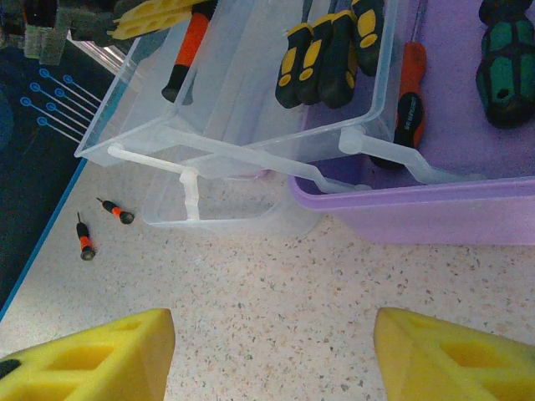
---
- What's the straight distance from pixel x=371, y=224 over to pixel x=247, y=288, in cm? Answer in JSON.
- {"estimate_cm": 12.1}
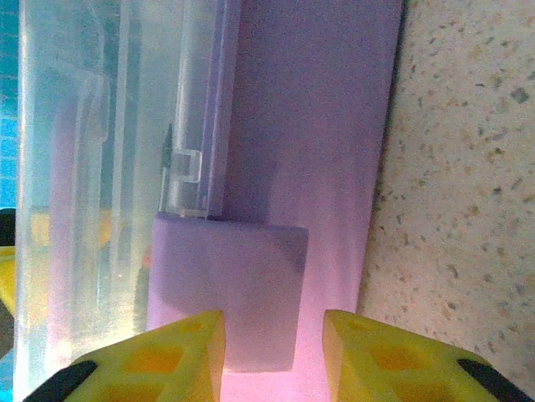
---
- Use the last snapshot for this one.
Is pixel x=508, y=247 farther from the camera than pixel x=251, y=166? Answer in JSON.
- {"estimate": false}
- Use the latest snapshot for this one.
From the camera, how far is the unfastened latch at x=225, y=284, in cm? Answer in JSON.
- {"estimate_cm": 10.4}
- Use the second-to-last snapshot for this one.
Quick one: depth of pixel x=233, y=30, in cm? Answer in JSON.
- {"estimate_cm": 18.5}
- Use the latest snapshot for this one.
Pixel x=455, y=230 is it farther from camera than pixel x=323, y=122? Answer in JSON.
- {"estimate": false}
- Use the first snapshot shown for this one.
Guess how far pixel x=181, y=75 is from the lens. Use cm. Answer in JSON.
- {"estimate_cm": 16.8}
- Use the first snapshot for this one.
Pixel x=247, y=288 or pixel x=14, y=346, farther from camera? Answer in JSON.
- {"estimate": "pixel x=14, y=346"}
